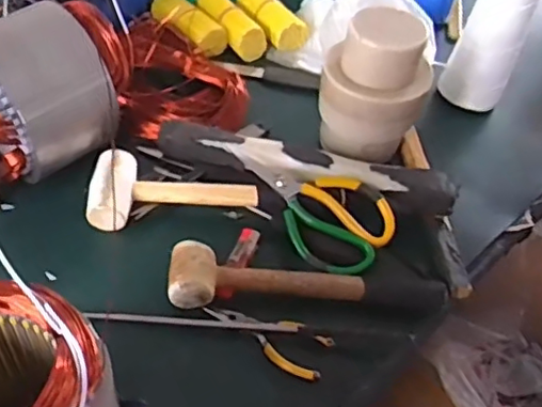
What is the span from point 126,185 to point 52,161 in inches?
3.04

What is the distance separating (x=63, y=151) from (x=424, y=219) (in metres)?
0.37

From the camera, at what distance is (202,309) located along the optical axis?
1.965ft

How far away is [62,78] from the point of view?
23.85 inches

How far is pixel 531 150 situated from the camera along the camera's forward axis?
861 mm

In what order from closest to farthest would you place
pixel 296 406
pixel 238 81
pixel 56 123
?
pixel 296 406 → pixel 56 123 → pixel 238 81

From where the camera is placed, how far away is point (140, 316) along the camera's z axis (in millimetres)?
587

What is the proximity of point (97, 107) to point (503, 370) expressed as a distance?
2.985ft

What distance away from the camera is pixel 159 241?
66.7 cm

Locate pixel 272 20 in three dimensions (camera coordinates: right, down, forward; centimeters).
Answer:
(-0.2, -24.2, 89.2)

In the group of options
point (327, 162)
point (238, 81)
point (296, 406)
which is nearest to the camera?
point (296, 406)

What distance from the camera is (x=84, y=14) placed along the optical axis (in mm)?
650

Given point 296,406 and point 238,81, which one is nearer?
point 296,406

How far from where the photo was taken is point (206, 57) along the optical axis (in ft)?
2.78

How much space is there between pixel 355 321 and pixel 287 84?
0.36 metres

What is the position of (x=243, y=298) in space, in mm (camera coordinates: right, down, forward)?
(-28, 92, 608)

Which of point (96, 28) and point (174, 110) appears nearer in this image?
point (96, 28)

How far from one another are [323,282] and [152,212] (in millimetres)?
202

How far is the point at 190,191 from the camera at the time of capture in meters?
0.67

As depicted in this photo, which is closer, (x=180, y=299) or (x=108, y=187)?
(x=180, y=299)

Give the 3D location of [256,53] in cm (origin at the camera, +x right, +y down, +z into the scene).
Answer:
(-2.3, -19.5, 87.2)

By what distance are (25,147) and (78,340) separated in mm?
311

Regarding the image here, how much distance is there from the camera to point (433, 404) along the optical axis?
1007 mm
